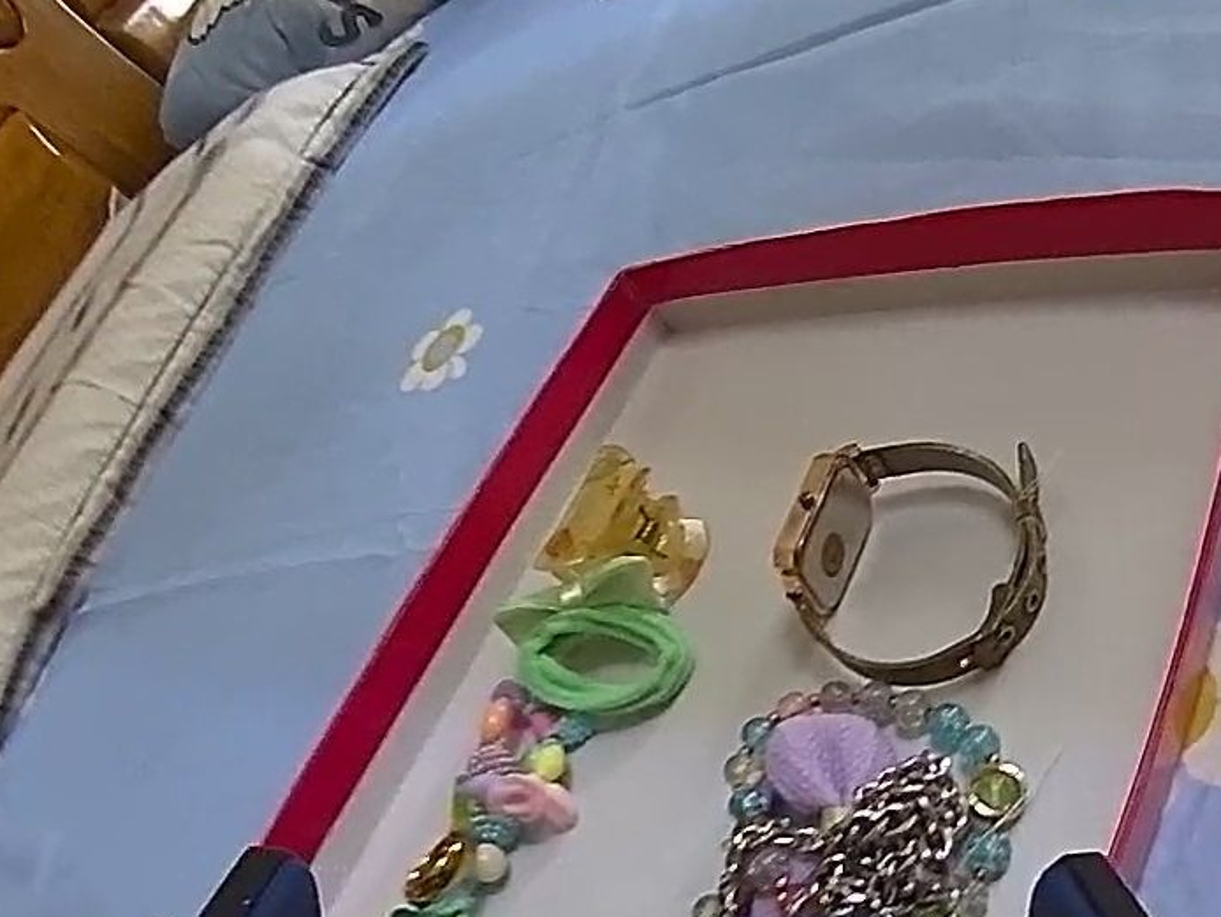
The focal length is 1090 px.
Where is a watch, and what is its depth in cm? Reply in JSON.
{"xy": [822, 542], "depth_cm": 24.1}
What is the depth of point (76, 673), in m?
0.509
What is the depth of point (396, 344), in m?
0.482
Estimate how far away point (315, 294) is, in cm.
59.0
